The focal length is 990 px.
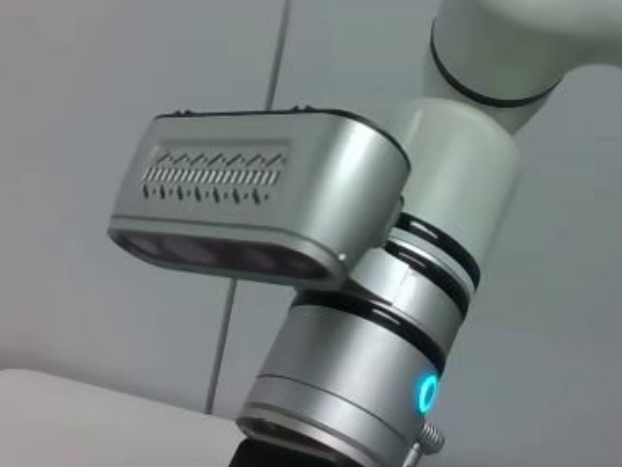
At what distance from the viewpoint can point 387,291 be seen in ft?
1.13

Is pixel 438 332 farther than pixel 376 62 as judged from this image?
No

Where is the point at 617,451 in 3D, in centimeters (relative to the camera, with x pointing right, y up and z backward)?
(24.0, -17.1, -78.7)

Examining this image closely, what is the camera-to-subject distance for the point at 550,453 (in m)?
0.80

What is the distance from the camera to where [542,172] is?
769 mm

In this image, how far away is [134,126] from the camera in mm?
820

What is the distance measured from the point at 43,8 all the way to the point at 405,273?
571 millimetres

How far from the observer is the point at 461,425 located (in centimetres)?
80.5

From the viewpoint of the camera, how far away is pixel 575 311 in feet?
2.56

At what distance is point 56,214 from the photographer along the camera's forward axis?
33.17 inches

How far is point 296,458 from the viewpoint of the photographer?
0.34 meters

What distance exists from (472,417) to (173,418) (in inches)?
9.43

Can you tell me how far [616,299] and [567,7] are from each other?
45.5 centimetres

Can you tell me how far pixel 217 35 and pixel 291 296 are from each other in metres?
0.22

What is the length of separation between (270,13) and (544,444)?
1.332 ft

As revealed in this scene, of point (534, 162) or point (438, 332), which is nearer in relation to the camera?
point (438, 332)

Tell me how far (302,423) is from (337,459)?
1.6 centimetres

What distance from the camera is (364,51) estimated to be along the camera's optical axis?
0.78 meters

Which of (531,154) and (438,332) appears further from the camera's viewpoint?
(531,154)

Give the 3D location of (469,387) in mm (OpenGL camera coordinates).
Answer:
(127, -124, -801)

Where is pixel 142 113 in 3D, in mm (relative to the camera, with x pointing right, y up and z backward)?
(-138, 99, -817)
